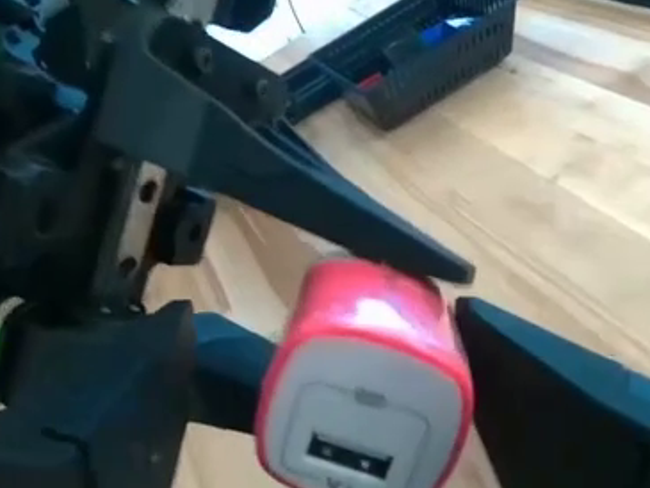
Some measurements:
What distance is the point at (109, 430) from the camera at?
Roughly 64 millimeters.
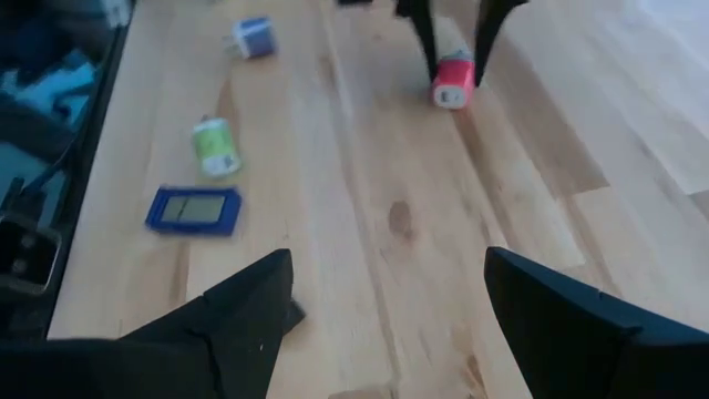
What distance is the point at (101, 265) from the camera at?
Roughly 263 millimeters.
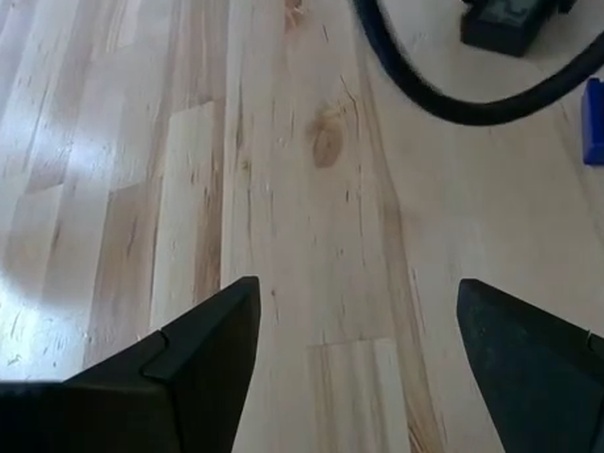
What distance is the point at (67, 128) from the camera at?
Roughly 333 millimeters.
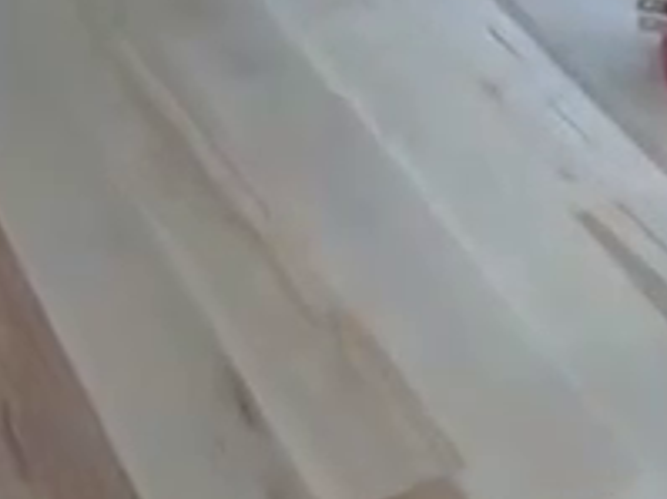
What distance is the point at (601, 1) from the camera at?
Roughly 472 millimeters.
